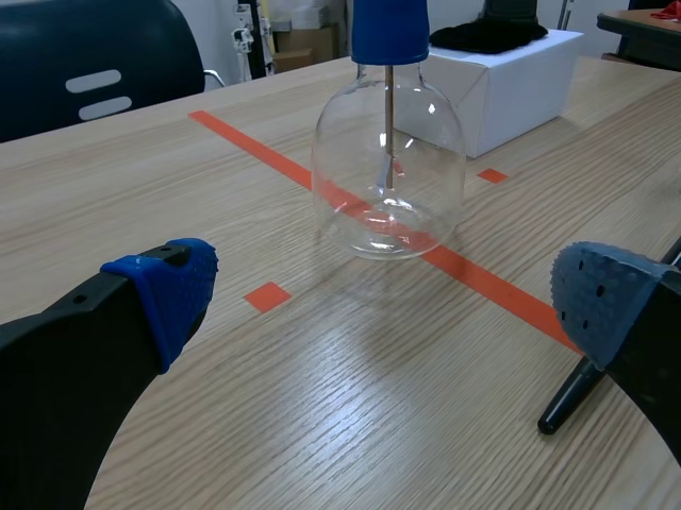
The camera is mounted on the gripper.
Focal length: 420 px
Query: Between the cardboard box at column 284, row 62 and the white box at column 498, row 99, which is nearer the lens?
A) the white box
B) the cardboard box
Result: A)
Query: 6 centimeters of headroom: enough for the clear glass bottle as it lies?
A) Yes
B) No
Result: B)
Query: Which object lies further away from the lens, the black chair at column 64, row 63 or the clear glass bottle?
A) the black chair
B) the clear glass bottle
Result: A)
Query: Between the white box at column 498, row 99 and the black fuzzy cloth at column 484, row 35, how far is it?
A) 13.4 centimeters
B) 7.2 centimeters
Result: B)
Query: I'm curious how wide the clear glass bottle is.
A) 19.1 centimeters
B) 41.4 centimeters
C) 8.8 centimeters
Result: C)
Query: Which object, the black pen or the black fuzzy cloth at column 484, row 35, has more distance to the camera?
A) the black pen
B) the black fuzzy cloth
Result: B)
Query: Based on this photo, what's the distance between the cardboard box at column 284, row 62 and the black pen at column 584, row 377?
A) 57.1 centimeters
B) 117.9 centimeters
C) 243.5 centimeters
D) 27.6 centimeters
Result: C)
